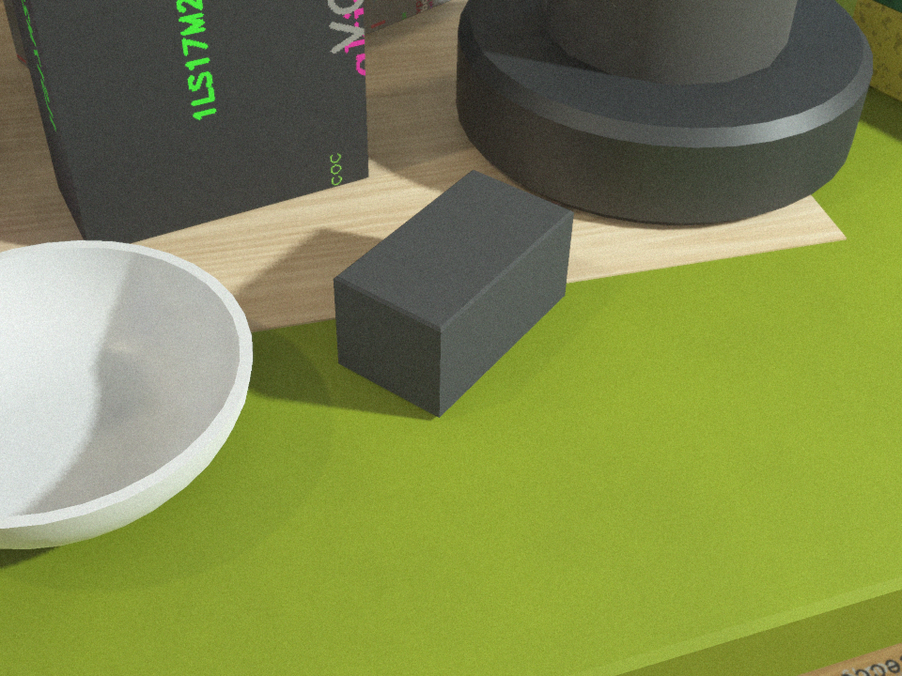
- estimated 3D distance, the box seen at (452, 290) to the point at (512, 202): 4.1 cm
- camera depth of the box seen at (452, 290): 29.2 cm
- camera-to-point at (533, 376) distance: 31.5 cm
